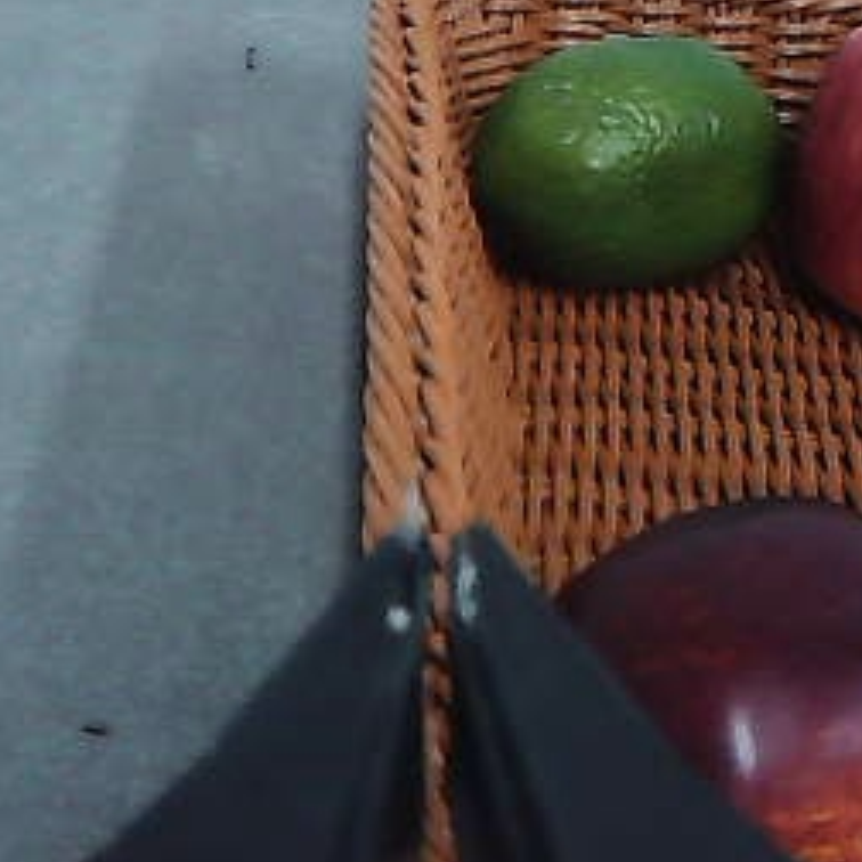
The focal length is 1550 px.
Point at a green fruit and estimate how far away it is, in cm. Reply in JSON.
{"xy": [631, 152], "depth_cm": 33.7}
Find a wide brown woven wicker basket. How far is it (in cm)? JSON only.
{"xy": [569, 419], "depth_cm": 32.6}
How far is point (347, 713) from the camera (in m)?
0.095
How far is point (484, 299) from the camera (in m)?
0.331
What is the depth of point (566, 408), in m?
0.329
